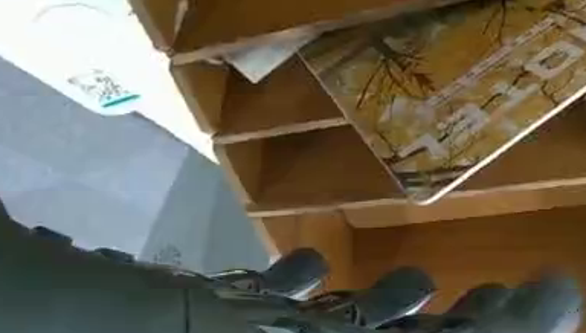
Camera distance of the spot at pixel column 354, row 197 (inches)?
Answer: 7.3
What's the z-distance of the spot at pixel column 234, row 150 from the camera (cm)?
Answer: 19.5
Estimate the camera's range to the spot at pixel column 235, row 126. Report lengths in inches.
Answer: 7.3
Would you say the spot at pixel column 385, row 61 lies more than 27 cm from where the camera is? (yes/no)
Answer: no
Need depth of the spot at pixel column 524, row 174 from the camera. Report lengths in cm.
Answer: 16.2
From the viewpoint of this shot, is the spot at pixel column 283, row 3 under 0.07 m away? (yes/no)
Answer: no
